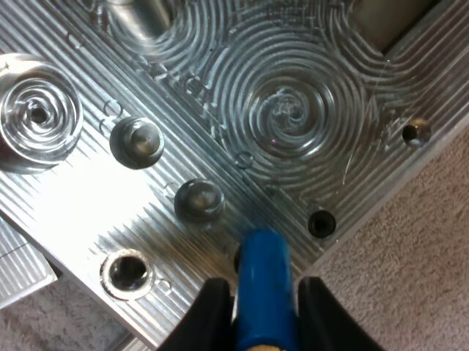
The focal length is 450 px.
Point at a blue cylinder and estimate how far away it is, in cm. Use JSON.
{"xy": [267, 322], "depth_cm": 10.0}
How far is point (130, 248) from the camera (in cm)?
16.2
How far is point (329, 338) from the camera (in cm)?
8.0
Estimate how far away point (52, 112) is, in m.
0.156
